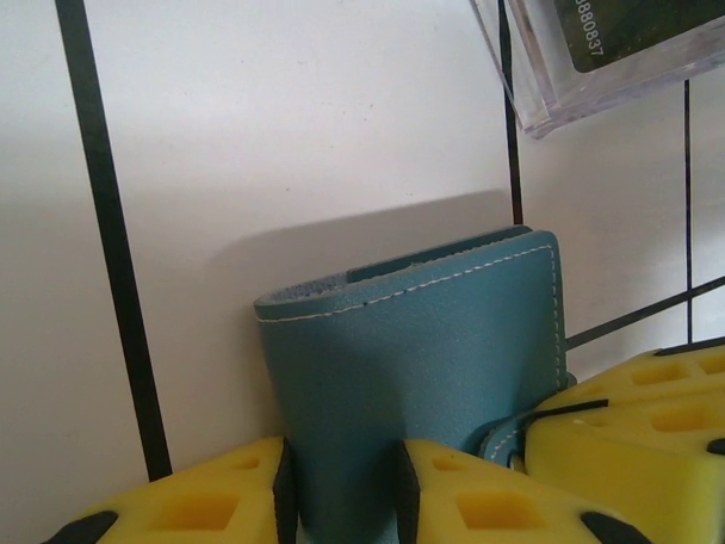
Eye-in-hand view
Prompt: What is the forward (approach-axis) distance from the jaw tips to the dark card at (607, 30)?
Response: Looks like 6.3 cm.

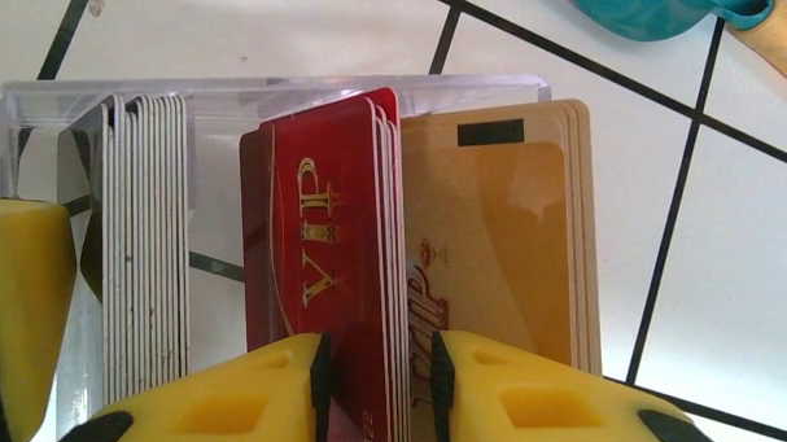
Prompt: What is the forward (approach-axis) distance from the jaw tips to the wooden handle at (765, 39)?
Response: Looks like 11.5 cm.

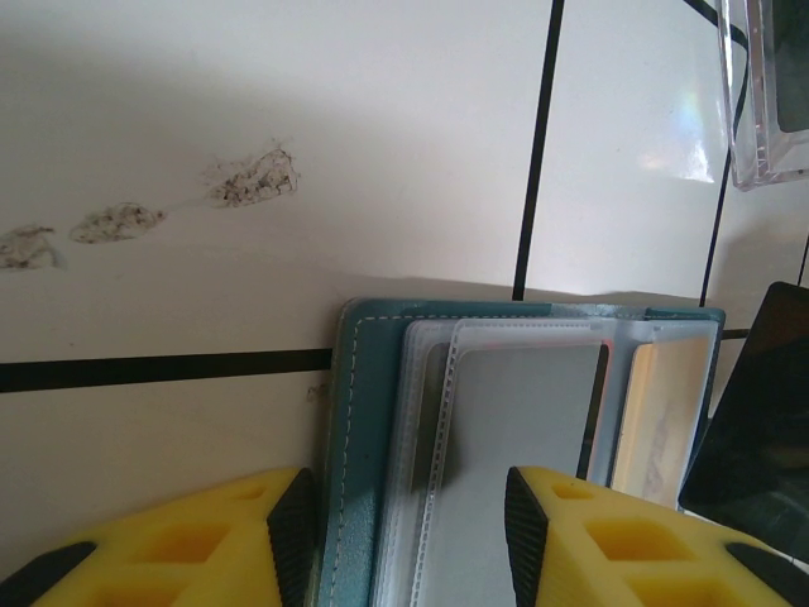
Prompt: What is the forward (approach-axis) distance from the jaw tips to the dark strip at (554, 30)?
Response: Looks like 5.9 cm.

